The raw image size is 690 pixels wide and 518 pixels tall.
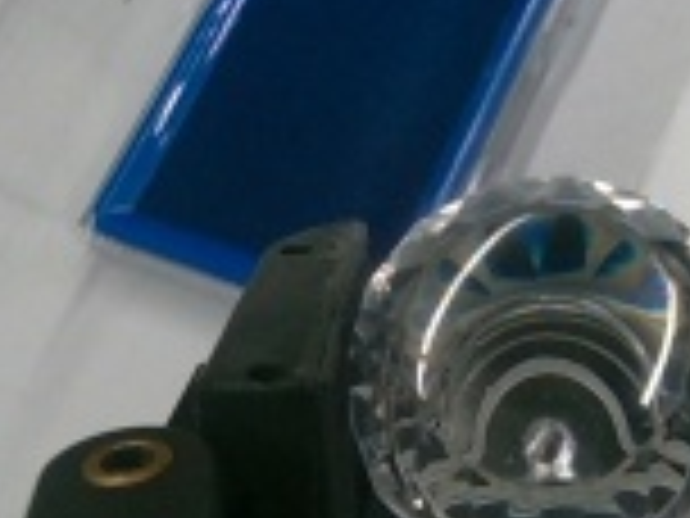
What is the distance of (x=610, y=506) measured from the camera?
0.088 m

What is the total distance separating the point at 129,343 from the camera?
0.249m

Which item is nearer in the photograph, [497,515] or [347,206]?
[497,515]

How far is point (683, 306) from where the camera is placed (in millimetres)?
90

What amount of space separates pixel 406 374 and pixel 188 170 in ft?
0.533

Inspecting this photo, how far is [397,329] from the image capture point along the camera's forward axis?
0.308 ft

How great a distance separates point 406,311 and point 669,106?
6.34 inches

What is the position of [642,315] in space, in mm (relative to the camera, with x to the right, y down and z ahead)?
(28, 5, 90)

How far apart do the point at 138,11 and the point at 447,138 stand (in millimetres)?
109

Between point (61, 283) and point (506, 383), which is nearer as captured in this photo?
point (506, 383)

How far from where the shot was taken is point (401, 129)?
0.234 metres

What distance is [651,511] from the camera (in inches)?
3.44

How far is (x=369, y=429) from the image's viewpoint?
9.2 centimetres

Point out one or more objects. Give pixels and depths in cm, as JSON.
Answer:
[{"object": "faceted crystal knob", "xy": [556, 383], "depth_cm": 9.2}]

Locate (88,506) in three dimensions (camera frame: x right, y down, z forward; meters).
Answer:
(-0.019, 0.018, 0.074)

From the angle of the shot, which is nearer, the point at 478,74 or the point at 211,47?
the point at 478,74

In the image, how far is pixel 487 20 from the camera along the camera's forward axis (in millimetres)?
239
